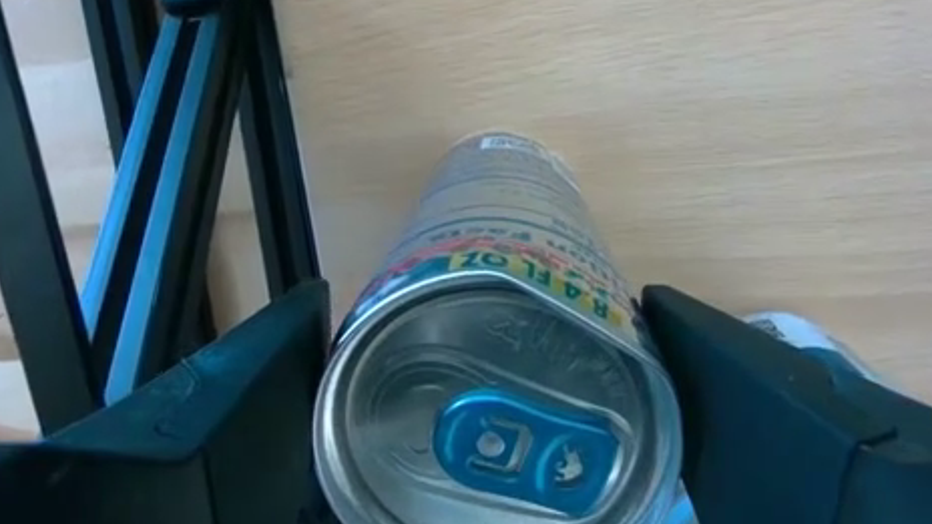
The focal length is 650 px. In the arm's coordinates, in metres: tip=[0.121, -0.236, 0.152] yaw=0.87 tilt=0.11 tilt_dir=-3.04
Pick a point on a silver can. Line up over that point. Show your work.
Silver can: at (499, 402)
Going straight down, the gripper lands at: (485, 309)
Error right in the picture ≈ 0.002 m
Error up in the picture ≈ -0.001 m
Picture right, in the arm's axes = (cos(yaw), sin(yaw)) = (cos(0.87), sin(0.87)) = (0.645, 0.764)
Picture up, in the arm's axes = (-sin(yaw), cos(yaw)) = (-0.764, 0.645)
Move = error right · picture right + error up · picture up = 0.002 · (0.645, 0.764) + (-0.001) · (-0.764, 0.645) = (0.002, 0.001) m
Target = tip + move = (0.121, -0.236) + (0.002, 0.001) = (0.123, -0.235) m
Distance to move = √(0.002² + 0.001²) = 0.002 m
Lined up to begin with (within 0.02 m)? 0.002 < 0.02, so yes
